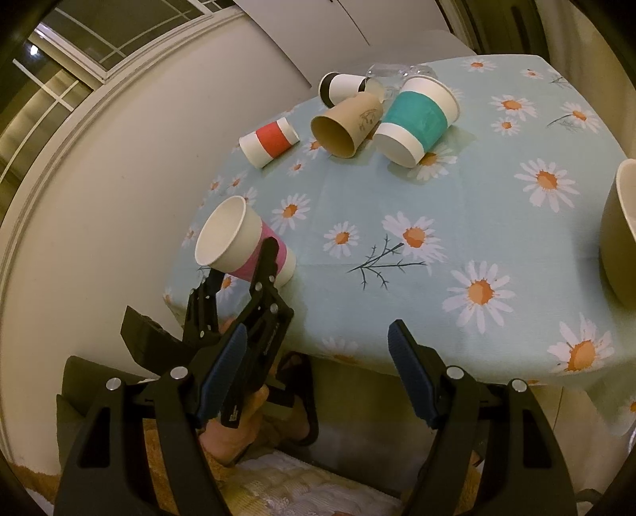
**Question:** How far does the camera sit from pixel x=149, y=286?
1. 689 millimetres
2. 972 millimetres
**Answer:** 1. 689 millimetres

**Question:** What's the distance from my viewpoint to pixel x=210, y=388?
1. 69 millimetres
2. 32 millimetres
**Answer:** 1. 69 millimetres

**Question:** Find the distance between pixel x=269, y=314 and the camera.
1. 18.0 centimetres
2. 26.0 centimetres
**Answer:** 1. 18.0 centimetres

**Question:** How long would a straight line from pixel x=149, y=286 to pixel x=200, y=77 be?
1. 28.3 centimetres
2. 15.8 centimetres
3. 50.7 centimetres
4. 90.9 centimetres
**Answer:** 4. 90.9 centimetres

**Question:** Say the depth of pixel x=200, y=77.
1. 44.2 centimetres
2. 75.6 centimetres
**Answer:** 2. 75.6 centimetres

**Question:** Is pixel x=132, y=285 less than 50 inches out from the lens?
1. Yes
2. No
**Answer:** 1. Yes

